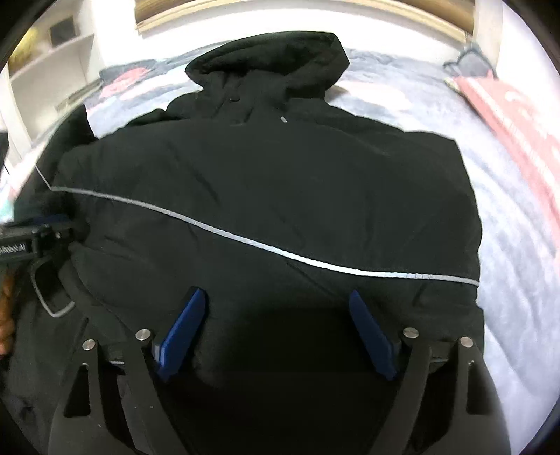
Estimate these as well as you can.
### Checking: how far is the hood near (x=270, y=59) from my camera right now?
Roughly 265mm.

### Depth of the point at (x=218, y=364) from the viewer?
The camera is 89mm from the point at (x=218, y=364).

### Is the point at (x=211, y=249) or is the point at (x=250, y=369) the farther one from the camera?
That would be the point at (x=211, y=249).

